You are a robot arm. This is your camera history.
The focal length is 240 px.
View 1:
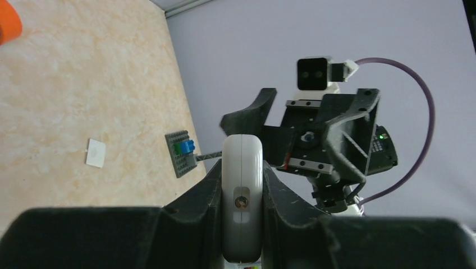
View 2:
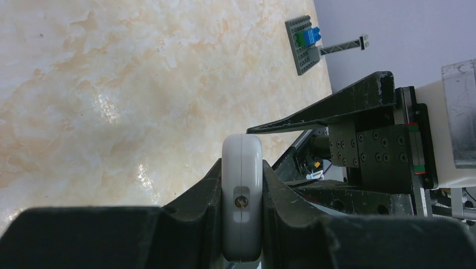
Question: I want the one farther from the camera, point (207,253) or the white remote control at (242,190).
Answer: Looks like the white remote control at (242,190).

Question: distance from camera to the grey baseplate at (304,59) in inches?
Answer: The depth is 23.9 in.

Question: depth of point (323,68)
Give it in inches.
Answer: Somewhere near 28.7 in.

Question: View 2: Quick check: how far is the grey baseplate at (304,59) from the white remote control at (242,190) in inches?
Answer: Around 22.6 in.

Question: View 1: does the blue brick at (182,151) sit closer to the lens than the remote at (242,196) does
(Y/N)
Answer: N

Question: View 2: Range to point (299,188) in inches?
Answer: That's 7.5 in.

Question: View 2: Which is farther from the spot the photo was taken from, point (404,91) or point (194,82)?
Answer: My answer is point (194,82).

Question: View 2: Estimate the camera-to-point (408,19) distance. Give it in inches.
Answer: About 25.4 in from the camera.

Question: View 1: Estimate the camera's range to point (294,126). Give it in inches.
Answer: Close to 12.0 in.

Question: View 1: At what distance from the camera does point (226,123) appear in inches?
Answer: Its depth is about 9.1 in.

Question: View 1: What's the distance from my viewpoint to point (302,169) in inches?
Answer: That's 10.4 in.

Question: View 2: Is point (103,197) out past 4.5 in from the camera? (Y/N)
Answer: Y

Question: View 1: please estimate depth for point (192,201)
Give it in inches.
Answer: The depth is 3.3 in.

